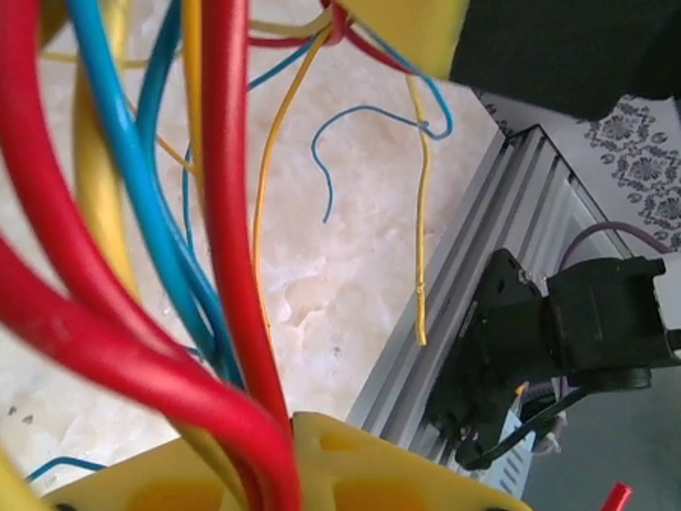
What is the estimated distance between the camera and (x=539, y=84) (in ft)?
0.341

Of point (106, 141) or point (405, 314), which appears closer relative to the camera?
point (106, 141)

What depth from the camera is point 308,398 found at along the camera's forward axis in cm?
38.4

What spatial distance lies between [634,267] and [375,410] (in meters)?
0.196

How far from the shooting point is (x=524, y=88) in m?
0.105

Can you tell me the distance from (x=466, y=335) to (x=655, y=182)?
1.168 feet

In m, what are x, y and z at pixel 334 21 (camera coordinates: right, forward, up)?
(-0.001, 0.125, 0.050)

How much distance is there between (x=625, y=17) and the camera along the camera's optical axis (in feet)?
0.298

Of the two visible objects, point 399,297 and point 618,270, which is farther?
point 399,297

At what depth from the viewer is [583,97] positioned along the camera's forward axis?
0.107 m

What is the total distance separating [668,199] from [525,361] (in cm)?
36.0

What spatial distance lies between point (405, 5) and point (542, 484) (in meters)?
0.511

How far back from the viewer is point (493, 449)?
0.478 meters

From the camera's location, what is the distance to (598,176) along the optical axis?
0.727 m

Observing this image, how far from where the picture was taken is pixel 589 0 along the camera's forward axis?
0.289 feet

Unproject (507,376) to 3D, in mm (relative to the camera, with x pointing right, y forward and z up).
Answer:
(129, 489, -95)

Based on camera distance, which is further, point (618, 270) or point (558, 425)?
point (558, 425)

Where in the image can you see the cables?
[117,206]
